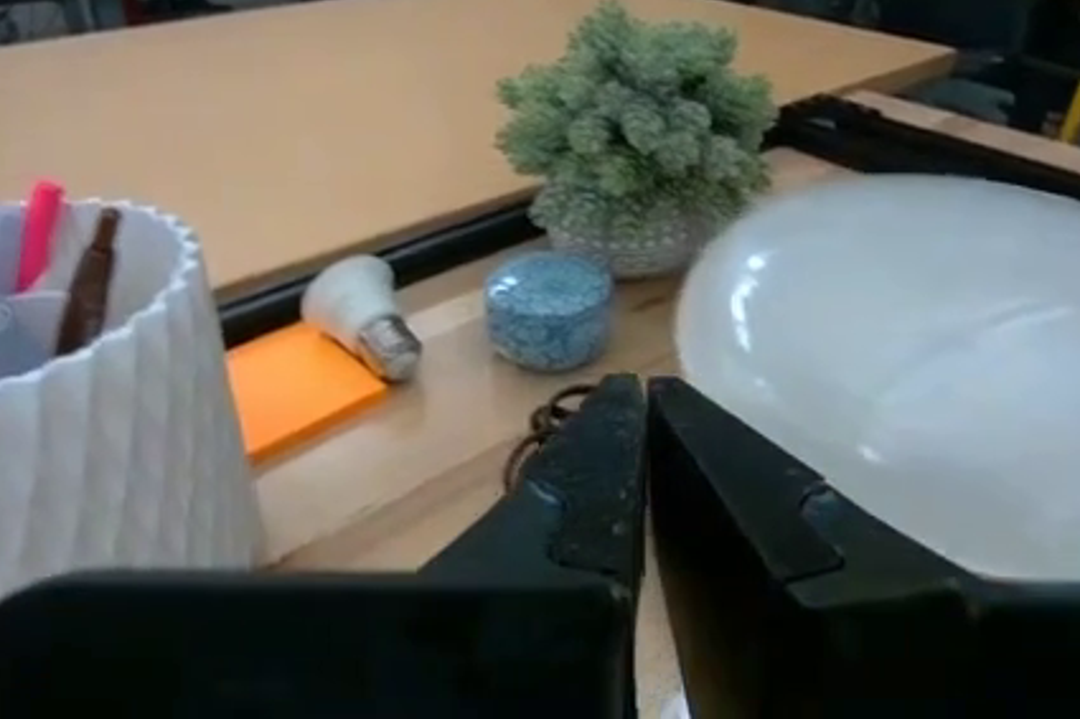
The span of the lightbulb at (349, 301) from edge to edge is 0.036 meters.
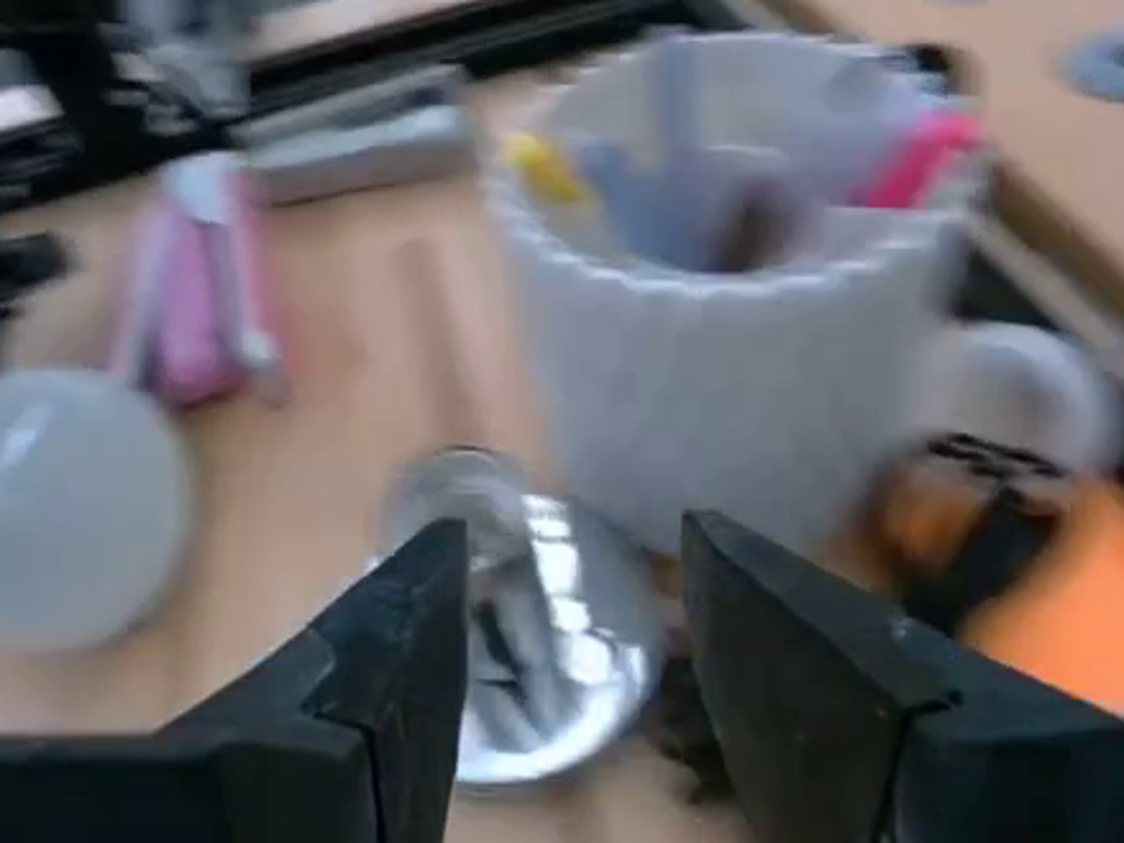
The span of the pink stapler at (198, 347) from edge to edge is 0.060 meters.
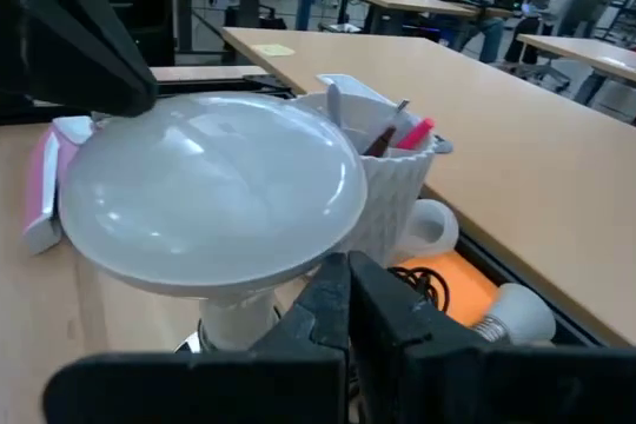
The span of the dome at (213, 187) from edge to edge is 0.089 meters.
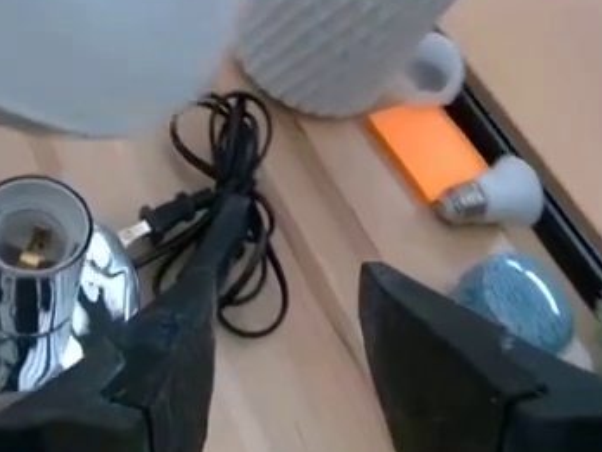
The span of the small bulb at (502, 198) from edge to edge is 0.037 meters.
